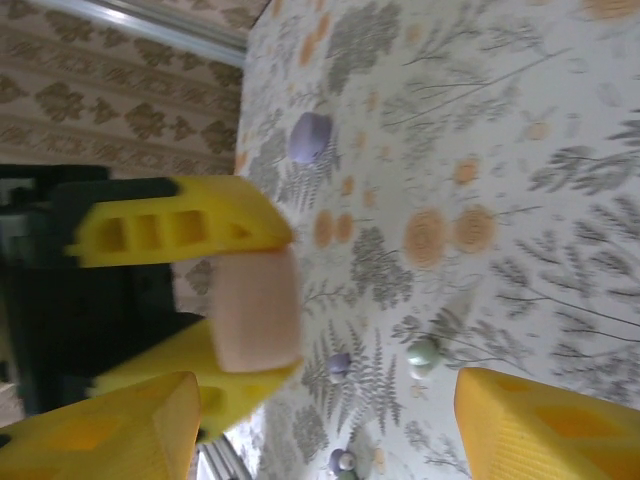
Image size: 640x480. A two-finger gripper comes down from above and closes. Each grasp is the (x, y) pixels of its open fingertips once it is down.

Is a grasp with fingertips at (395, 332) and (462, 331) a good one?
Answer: No

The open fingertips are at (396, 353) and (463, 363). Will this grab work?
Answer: Yes

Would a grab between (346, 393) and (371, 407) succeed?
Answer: No

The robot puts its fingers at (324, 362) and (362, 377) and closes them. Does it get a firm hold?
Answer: Yes

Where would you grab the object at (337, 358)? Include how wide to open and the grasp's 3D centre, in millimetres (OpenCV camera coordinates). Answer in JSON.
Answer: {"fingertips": [[330, 346], [351, 389]], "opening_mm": 48, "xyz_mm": [16, 112, 343]}

